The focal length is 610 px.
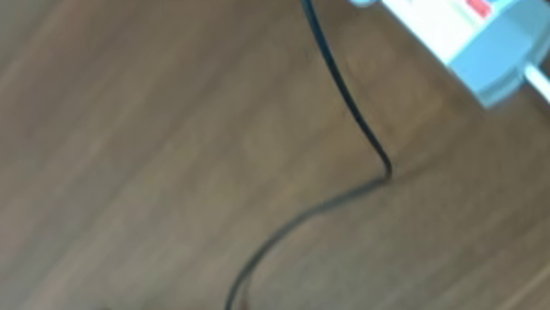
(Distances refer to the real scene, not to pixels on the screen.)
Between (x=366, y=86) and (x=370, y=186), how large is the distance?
2.79 inches

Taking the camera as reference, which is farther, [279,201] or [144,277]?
[144,277]

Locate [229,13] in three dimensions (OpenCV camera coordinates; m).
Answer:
(-0.033, -0.111, 0.506)

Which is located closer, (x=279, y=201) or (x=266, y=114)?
(x=279, y=201)

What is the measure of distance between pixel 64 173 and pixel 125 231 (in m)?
0.10

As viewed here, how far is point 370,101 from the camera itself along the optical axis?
405mm

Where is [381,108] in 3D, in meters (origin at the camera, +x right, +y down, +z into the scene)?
(0.072, -0.031, 0.399)

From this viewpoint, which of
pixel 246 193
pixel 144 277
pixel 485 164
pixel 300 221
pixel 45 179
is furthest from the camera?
pixel 45 179

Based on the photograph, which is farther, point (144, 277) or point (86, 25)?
point (86, 25)

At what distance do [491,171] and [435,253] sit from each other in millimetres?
59

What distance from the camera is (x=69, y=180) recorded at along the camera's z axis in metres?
0.56

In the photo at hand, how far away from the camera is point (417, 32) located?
1.223ft

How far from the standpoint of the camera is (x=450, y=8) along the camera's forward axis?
36.1 cm

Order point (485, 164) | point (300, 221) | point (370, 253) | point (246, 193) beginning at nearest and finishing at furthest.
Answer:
point (485, 164) < point (370, 253) < point (300, 221) < point (246, 193)

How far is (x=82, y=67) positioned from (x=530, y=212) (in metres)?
0.43

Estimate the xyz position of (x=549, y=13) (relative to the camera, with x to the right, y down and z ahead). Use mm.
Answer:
(157, -81, 332)

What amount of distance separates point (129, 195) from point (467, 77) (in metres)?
0.30

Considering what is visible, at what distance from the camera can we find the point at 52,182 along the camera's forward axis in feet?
1.89

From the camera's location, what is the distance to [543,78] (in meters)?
0.33

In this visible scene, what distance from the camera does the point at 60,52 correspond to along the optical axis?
2.046 ft

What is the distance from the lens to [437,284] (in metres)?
0.34

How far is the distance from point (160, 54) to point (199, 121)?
3.28 inches

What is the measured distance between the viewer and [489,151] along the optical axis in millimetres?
347
